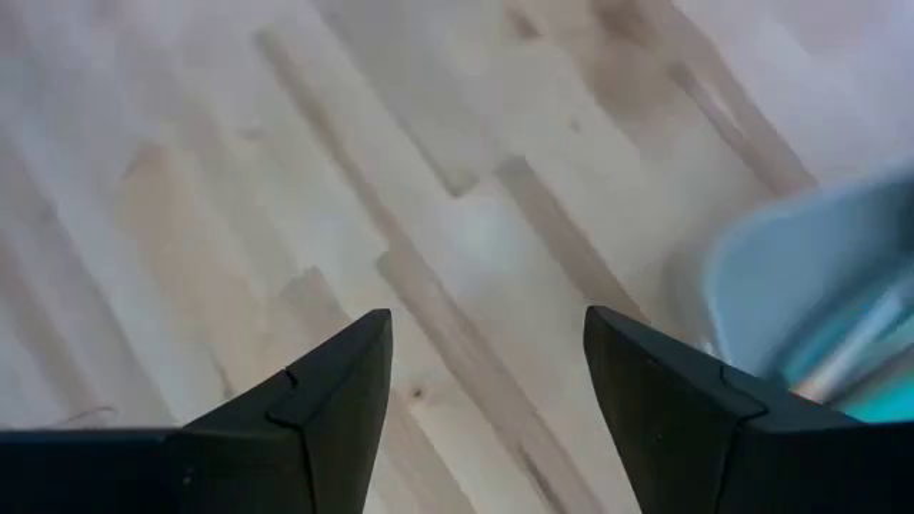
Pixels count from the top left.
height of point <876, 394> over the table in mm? It's 26 millimeters up.
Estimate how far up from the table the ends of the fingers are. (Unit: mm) I'd estimate 137 millimeters.
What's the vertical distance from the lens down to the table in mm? The camera is at 246 millimeters.
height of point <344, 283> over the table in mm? Its height is 0 millimeters.
